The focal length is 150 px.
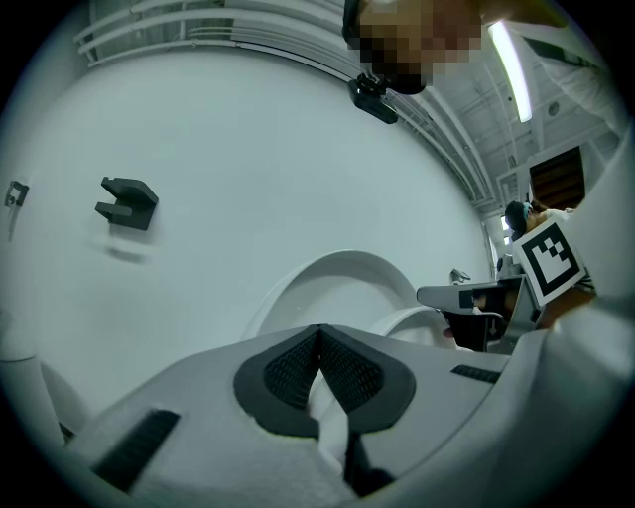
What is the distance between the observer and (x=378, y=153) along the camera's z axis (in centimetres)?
70.2

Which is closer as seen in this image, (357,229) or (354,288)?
(354,288)

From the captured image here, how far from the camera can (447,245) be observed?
35.50 inches

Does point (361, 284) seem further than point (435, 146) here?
No

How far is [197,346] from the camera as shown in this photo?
22.1cm

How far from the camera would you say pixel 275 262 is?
13.24 inches

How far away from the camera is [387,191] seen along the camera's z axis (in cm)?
63.7

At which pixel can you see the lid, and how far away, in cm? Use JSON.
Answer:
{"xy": [336, 272], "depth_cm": 21.3}

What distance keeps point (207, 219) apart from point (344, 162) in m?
0.525

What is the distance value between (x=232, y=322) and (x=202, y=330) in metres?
0.065

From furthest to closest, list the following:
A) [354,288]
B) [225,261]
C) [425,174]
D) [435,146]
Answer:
[435,146] > [425,174] > [225,261] > [354,288]

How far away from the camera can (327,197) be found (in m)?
0.457

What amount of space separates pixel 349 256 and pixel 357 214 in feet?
1.096

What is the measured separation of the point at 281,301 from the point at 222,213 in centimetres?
27.6

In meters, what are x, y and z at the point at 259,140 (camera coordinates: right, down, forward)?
(-0.186, -0.361, 0.401)

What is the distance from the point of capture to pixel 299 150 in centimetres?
45.7

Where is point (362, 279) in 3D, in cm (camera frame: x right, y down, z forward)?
(7.4, 4.5, 23.9)

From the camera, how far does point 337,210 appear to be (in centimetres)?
46.2
